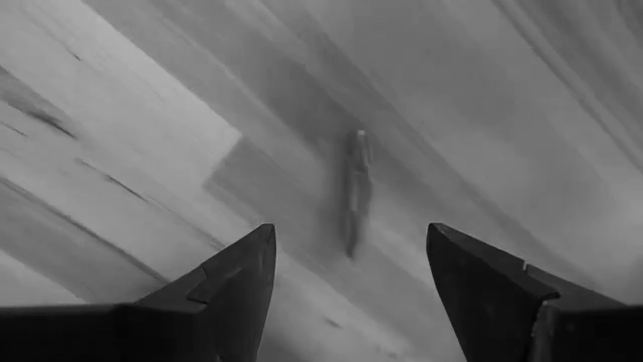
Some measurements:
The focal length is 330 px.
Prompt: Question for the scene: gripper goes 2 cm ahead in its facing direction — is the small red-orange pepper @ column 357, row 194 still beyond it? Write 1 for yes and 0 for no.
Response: 1

